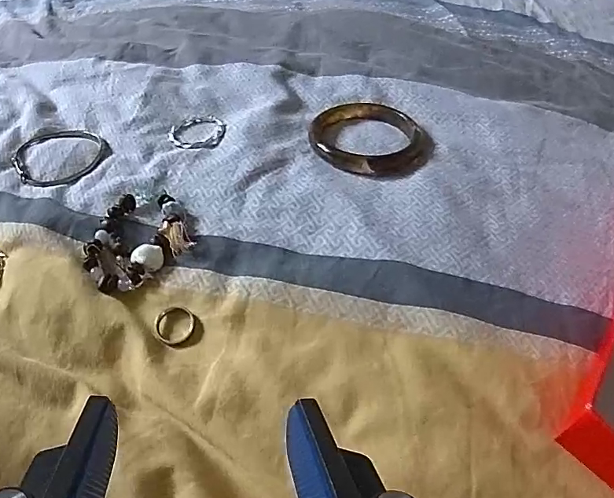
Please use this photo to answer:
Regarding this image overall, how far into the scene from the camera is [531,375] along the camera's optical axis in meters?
0.214

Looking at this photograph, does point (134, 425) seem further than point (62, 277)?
No

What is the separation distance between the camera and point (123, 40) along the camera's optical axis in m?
0.431

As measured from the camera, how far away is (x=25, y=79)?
388 mm

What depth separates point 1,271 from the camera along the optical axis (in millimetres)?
240

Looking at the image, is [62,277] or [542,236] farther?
[542,236]

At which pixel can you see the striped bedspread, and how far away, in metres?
[347, 11], 0.479 metres

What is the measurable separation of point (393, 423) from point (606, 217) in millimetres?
209

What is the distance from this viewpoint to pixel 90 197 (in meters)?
0.283

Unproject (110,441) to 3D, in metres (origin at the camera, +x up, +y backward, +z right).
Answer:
(-0.043, -0.095, -0.042)

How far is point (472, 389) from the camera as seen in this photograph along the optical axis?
20.9 centimetres

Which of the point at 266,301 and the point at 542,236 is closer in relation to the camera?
the point at 266,301

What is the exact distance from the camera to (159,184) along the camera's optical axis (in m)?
0.294

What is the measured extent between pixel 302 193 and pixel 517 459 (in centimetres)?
18.6

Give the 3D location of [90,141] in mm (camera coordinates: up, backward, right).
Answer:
(81, -323, -154)

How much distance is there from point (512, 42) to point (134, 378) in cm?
47.6

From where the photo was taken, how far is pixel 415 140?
314mm

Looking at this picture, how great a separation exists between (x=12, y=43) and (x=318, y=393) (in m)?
0.531
